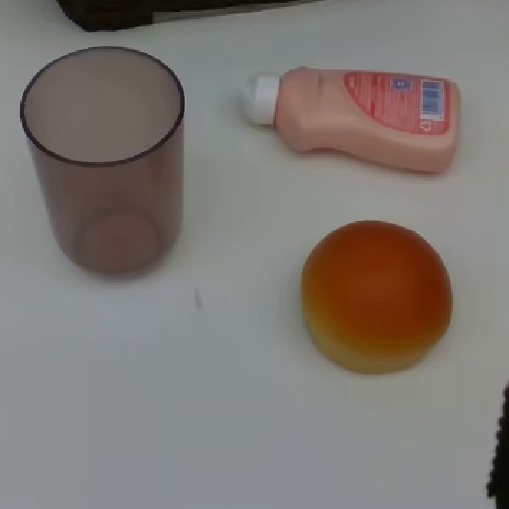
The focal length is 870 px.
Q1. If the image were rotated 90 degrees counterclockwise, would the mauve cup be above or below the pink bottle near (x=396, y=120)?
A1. below

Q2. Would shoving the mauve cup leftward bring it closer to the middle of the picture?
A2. no

